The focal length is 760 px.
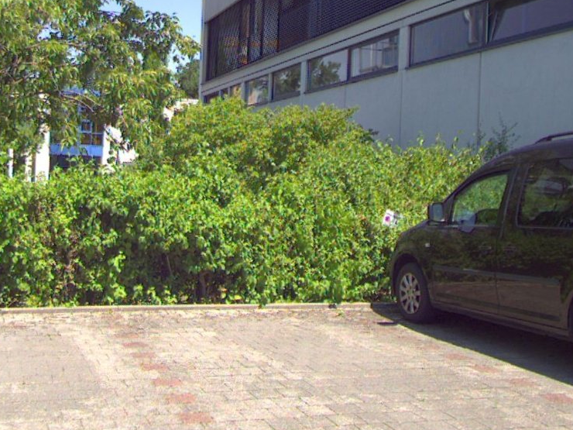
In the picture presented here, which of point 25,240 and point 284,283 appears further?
point 284,283

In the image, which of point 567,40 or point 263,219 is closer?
point 263,219

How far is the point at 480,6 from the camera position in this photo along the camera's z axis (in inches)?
602

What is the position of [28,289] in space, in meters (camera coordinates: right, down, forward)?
(-2.80, 0.79, 8.04)

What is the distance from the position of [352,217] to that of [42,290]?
3855 millimetres

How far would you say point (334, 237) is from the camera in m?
9.35

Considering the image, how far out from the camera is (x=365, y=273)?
392 inches

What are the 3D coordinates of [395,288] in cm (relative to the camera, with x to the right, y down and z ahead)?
(113, 75, 854)

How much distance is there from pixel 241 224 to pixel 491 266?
9.48 ft

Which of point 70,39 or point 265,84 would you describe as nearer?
point 70,39

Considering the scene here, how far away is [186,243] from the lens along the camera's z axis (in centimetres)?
850

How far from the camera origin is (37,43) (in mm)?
9844

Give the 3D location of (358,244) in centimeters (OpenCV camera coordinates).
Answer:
(84, 34, 958)

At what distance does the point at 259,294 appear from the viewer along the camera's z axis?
872 cm

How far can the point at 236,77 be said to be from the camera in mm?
28599

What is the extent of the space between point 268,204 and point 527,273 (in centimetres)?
344

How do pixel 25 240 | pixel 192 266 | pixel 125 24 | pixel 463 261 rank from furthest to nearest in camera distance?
pixel 125 24 → pixel 192 266 → pixel 25 240 → pixel 463 261

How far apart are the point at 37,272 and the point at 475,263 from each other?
447cm

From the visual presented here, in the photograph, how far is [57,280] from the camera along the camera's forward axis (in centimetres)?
825

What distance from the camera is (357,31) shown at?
19.7 metres

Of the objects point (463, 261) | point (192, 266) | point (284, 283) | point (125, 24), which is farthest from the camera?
point (125, 24)

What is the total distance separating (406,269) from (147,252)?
2.82 meters

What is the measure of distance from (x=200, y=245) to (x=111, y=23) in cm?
496
